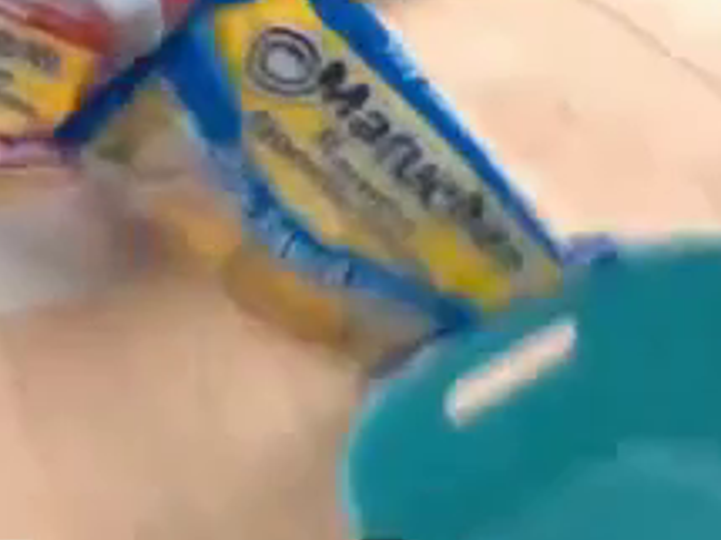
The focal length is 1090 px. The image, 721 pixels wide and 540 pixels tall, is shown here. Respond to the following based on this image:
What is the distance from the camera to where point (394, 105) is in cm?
30.0

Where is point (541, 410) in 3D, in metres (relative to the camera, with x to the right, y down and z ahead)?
(0.050, 0.042, 0.333)

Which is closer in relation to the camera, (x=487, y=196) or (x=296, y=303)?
(x=487, y=196)

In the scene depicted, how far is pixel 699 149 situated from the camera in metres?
0.49

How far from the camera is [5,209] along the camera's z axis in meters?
0.41

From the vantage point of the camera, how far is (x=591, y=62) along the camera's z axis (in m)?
0.54

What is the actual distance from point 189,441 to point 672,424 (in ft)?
0.51

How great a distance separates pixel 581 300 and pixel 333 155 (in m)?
0.08

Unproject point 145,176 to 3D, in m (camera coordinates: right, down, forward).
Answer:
(-0.080, -0.035, 0.403)

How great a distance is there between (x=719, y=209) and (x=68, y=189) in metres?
0.25

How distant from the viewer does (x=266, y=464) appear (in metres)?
0.38

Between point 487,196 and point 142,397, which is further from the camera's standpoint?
point 142,397

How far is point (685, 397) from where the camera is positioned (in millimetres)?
354

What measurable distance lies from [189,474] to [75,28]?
0.554ft

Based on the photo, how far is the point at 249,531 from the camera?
1.174 ft

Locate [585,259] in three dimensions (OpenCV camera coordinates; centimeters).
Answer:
(6.0, -0.2, 32.7)

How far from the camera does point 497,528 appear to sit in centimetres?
34.1

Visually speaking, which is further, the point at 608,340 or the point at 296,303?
the point at 296,303

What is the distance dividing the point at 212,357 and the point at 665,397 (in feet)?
0.52

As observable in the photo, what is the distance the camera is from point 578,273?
1.062 ft

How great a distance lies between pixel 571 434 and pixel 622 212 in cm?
14.3
